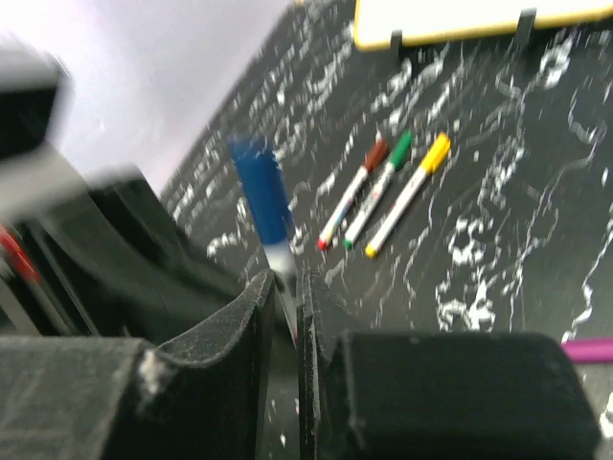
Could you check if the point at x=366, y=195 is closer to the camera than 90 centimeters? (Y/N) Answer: Y
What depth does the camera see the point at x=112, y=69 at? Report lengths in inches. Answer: 24.9 inches
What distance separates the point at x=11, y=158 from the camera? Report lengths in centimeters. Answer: 14.7 centimeters
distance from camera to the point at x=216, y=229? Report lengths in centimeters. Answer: 54.8 centimeters
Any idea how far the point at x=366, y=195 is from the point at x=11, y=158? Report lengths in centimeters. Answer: 32.0 centimeters
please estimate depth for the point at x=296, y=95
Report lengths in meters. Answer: 0.592 meters
